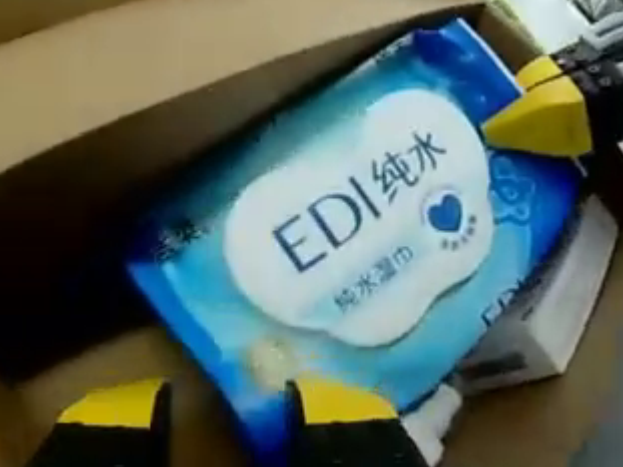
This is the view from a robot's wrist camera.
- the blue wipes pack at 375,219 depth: 14 cm.
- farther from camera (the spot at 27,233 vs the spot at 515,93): The spot at 515,93.
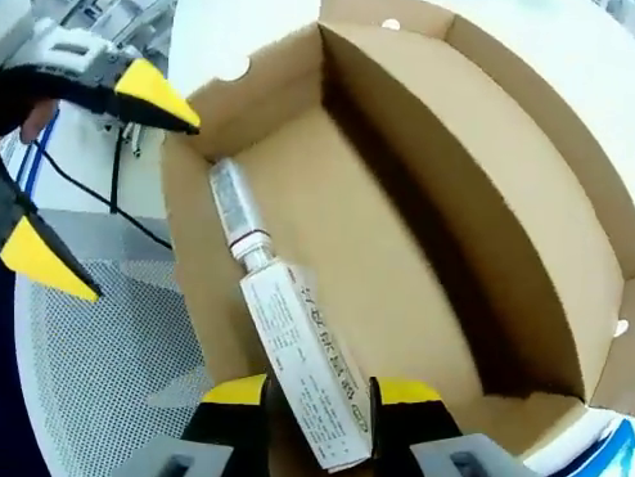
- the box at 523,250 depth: 9 cm.
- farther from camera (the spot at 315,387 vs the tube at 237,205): The tube at 237,205.
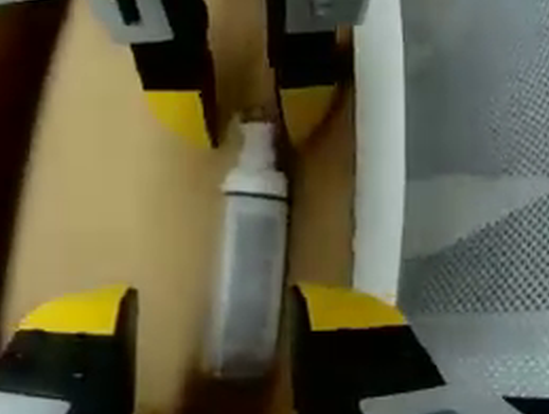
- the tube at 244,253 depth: 19 cm.
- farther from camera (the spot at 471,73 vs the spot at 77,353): The spot at 471,73.
